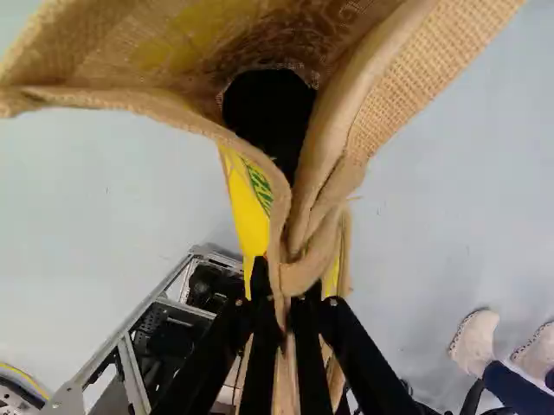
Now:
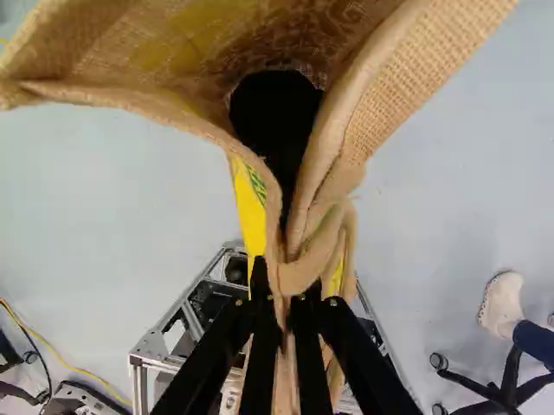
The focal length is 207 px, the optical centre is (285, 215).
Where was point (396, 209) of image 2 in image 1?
[390, 233]
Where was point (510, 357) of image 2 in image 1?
[471, 391]
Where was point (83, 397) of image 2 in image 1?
[6, 396]
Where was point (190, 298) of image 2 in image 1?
[133, 329]
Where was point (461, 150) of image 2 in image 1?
[468, 181]
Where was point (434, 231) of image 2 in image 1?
[425, 261]
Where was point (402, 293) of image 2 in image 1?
[380, 320]
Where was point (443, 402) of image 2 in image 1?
out of view
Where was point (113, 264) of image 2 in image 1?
[50, 253]
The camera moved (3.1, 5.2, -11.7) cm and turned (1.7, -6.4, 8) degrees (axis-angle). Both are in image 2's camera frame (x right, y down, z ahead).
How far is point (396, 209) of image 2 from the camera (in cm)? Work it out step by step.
Match in image 1: (390, 233)
Lens distortion: small
Corrected for the turn = (390, 233) rotated by (-1.7, 6.4, -8) degrees = (423, 223)
Shift in x = 423 - 396 = 27 px
Pixels from centre = 423 - 285 = 138 px
Depth = (focal length × move right - pixels from centre × move ahead) / shift = (207 × 3.1 - 138 × (-11.7)) / 27 = (641.7 - (-1614.6)) / 27 = 2256.3 / 27 = 83.6 cm
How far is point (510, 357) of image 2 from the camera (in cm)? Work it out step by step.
Match in image 1: (471, 391)
Lens distortion: too large to triangulate
Estimated depth ≈ 88.8 cm
